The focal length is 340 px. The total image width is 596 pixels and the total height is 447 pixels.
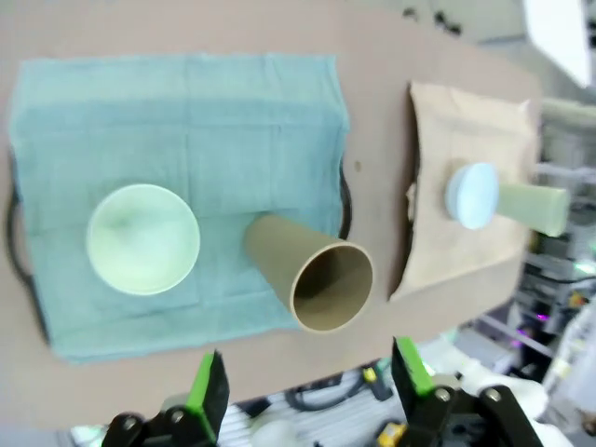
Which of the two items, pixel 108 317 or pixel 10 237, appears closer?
pixel 10 237

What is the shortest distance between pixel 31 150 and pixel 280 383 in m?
0.48

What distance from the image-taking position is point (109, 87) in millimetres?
283

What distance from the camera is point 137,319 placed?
367mm

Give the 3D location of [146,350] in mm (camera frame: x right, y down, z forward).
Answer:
(-188, 154, 387)

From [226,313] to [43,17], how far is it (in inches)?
16.71

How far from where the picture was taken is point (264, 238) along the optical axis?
346mm

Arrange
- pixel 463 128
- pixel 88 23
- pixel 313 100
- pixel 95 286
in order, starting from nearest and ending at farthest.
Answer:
1. pixel 88 23
2. pixel 95 286
3. pixel 313 100
4. pixel 463 128

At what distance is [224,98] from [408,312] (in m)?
0.52

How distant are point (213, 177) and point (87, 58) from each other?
0.648ft

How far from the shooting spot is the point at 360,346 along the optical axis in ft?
1.94

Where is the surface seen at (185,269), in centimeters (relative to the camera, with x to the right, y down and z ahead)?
(-11.3, 4.1, 34.1)

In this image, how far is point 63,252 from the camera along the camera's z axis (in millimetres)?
310

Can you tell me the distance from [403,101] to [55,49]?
49.1cm

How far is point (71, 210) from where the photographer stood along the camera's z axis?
30.1 centimetres

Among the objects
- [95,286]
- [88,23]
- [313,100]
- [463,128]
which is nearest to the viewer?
[88,23]

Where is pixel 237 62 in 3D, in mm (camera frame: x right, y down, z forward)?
(-64, -195, 356)

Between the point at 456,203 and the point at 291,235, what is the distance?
33.1 cm

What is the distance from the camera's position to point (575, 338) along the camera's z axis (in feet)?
4.63

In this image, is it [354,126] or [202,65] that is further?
[354,126]

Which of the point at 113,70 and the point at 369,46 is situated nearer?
the point at 113,70

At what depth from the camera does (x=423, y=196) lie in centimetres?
51.2

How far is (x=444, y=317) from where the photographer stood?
0.67 m
